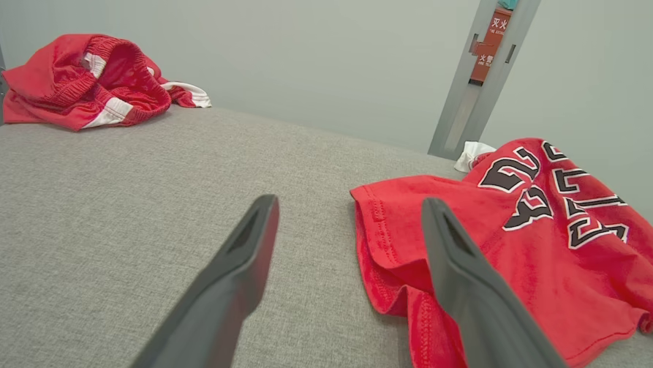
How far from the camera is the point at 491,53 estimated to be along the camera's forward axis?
2.228ft

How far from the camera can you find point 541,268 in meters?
0.270

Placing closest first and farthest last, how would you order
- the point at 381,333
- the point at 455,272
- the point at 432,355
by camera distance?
the point at 455,272 → the point at 432,355 → the point at 381,333

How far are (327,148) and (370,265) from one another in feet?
0.656

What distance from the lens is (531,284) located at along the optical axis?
261 millimetres

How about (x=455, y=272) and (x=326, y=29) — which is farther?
(x=326, y=29)

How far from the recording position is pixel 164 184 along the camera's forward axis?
0.310m

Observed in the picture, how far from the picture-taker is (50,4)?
2.358 ft

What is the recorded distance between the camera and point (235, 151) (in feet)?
1.241

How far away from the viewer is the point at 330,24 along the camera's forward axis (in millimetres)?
684

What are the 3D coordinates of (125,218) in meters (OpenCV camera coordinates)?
(-0.150, 0.026, 0.268)

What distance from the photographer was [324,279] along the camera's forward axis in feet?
0.813

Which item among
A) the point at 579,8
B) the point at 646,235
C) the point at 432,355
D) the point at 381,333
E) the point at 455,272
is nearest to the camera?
the point at 455,272

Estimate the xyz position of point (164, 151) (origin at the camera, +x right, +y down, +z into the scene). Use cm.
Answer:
(-16.0, -3.3, 35.7)

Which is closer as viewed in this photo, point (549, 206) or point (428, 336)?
point (428, 336)

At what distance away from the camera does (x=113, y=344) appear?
193mm

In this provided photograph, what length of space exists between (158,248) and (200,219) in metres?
0.040

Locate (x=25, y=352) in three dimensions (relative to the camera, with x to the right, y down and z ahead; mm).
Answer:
(-157, 88, 182)

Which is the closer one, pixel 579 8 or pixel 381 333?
pixel 381 333

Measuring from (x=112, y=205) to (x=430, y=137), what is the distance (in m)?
0.646

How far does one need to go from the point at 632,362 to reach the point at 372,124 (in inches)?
24.13

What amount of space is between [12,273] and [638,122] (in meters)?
0.987

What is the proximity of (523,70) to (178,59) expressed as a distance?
2.285ft
